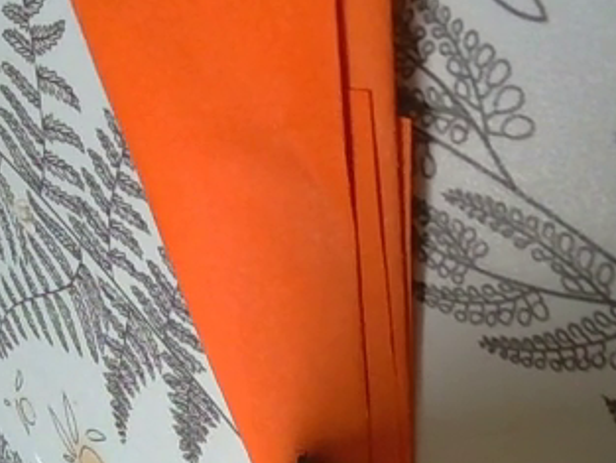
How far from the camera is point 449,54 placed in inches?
2.52

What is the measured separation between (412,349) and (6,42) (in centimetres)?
8.0

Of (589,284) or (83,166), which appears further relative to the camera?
(83,166)

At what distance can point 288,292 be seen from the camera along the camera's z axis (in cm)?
8.5

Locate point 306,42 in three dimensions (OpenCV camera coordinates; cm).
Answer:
(0.0, -1.8, 7.2)

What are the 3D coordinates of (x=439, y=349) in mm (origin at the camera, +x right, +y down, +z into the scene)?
(13, 11, 75)

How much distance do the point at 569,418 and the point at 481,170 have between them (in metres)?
0.023

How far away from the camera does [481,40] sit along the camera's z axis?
0.062 m

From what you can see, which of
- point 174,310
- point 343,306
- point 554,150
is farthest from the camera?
point 174,310

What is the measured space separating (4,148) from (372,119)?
8.0cm

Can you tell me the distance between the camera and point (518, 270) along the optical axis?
0.066 metres

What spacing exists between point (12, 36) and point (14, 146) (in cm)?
1.9

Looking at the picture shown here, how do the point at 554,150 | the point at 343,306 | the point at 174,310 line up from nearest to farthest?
the point at 554,150 < the point at 343,306 < the point at 174,310

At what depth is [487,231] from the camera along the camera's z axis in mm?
67

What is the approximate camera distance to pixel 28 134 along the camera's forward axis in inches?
4.72

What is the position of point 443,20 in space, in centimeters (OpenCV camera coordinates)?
(1.1, -1.7, 6.3)

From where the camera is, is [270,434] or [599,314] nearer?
[599,314]

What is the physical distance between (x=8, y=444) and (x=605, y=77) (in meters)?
0.155

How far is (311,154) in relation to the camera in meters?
0.076

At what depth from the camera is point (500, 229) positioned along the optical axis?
66 millimetres

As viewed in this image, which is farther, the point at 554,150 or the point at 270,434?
the point at 270,434

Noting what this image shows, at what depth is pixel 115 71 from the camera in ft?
0.304
